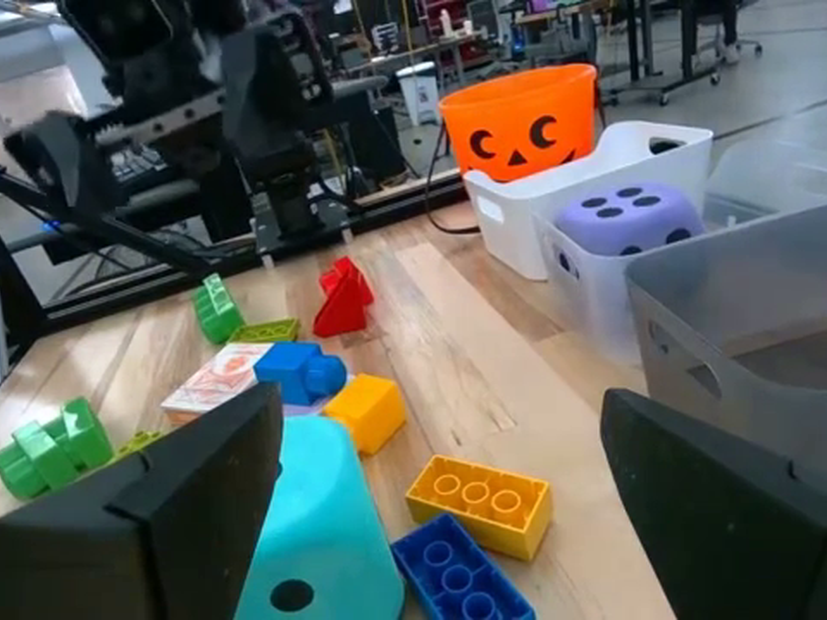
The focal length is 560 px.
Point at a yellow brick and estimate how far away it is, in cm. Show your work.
Pixel: (366, 405)
Endpoints: (347, 387), (393, 433)
Apparent size = √((393 - 347)² + (433 - 387)²) = 65 px
Physical size ≈ 4.1 cm
Depth = focal length · physical size / apparent size = 560 · 4.1 / 65 = 35.3 cm
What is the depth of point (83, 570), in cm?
4.9
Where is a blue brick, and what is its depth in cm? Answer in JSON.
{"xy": [466, 591], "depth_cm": 22.5}
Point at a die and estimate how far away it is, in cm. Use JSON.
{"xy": [629, 217], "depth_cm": 36.4}
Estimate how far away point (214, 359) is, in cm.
47.9
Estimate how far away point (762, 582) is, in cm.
6.7
